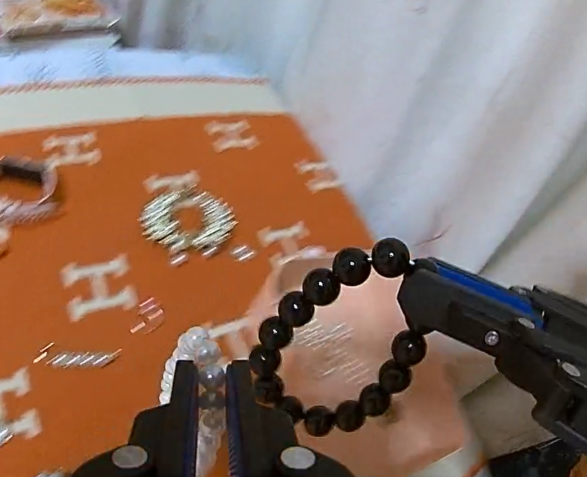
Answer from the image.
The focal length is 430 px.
[INFO] depth of pixel (x=314, y=215): 16.9 in
[INFO] pixel (x=181, y=465) distance to camera: 2.9 in
[INFO] depth order pixel (x=110, y=351) vs pixel (x=222, y=183) - farther: pixel (x=222, y=183)
[INFO] sensor-to-pixel (x=242, y=307) distance: 12.8 in
[INFO] true distance pixel (x=110, y=351) to pixel (x=242, y=307): 4.2 in
